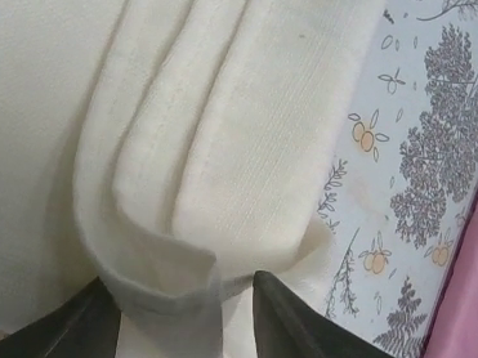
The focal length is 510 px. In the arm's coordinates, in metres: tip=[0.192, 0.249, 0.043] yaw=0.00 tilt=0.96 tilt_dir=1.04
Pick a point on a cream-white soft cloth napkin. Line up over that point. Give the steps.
Cream-white soft cloth napkin: at (36, 98)
Going straight down, the gripper lands at: (175, 281)
Offset right in the image ~ -0.037 m
Offset up in the image ~ 0.053 m
Image right, in the arm's axes = (cos(yaw), sin(yaw)) = (cos(0.00), sin(0.00)) = (1.000, 0.000)
Image up, in the arm's axes = (-sin(yaw), cos(yaw)) = (0.000, 1.000)
Move = offset right * image right + offset up * image up = -0.037 * (1.000, 0.000) + 0.053 * (0.000, 1.000) = (-0.037, 0.053) m
New position = tip + move = (0.192, 0.249) + (-0.037, 0.053) = (0.155, 0.302) m
Distance to move = sqrt((-0.037)**2 + 0.053**2) = 0.065 m
Lined up before the move (within 0.02 m)? 0.065 >= 0.02, so no
